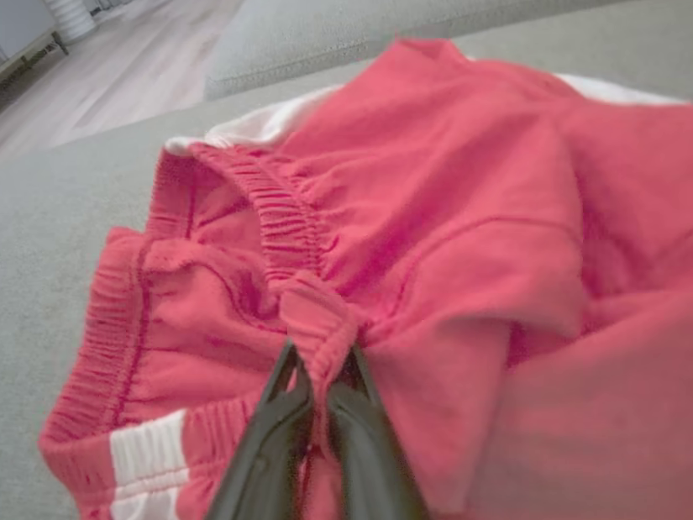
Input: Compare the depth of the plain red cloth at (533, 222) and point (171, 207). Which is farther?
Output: point (171, 207)
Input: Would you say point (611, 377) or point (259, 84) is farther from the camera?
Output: point (259, 84)
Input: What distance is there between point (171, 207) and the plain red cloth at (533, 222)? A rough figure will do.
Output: around 14 cm
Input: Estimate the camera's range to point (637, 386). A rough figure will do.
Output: around 8 cm
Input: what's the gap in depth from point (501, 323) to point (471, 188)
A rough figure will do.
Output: around 3 cm
